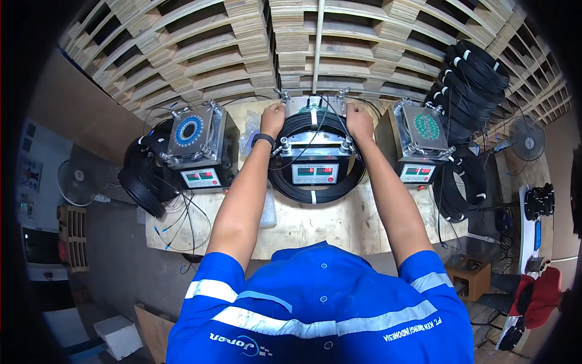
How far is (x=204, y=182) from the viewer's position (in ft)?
2.134

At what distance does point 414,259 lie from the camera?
248 mm

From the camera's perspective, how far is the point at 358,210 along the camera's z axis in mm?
745

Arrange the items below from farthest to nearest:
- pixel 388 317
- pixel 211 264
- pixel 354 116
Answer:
pixel 354 116 → pixel 211 264 → pixel 388 317

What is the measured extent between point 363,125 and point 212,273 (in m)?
0.460

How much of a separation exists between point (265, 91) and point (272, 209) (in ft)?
2.190

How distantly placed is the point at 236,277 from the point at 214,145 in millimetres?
470

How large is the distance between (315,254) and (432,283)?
0.229 m

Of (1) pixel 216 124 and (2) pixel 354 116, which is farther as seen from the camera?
(1) pixel 216 124

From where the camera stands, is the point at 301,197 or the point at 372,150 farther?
the point at 301,197

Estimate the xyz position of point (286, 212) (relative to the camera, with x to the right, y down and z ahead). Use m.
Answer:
(-0.059, 0.085, 0.753)

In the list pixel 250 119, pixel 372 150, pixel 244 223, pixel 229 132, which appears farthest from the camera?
pixel 229 132

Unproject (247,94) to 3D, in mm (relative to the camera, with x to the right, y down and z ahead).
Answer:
(-315, -568, 964)

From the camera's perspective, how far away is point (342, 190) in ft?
2.081

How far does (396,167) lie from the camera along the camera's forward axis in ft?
1.939

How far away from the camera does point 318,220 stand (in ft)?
2.453

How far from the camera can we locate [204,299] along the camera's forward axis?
7.77 inches

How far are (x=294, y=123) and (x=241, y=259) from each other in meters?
0.360

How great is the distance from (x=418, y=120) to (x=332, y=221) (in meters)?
0.509

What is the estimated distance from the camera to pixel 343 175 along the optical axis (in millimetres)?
636

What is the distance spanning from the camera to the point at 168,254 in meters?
1.391

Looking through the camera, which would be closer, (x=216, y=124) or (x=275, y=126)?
(x=275, y=126)

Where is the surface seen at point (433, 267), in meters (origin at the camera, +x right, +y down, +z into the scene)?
(0.209, 0.120, 0.222)
